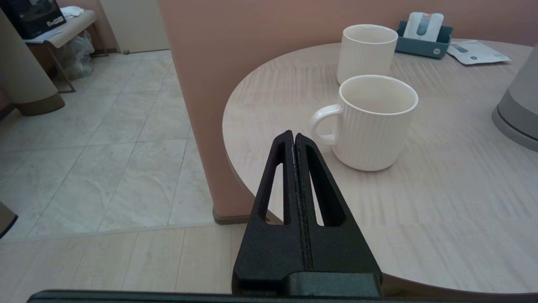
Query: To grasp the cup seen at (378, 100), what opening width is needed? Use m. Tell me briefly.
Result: I'd estimate 0.091 meters.
